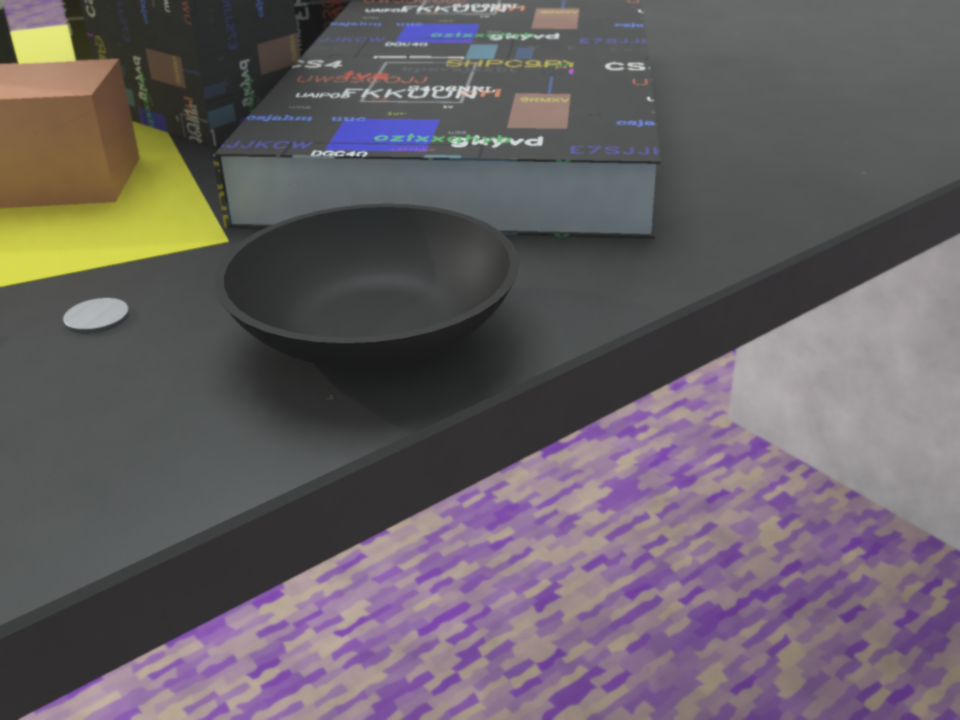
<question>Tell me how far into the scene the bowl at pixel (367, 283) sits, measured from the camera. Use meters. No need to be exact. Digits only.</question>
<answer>0.36</answer>
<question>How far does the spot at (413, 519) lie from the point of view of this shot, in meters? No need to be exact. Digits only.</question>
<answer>1.31</answer>
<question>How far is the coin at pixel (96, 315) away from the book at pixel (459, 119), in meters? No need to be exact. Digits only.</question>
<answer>0.17</answer>
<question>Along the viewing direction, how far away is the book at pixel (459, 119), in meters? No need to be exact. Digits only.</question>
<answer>0.42</answer>
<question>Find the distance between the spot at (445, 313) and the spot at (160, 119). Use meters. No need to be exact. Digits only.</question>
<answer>0.24</answer>
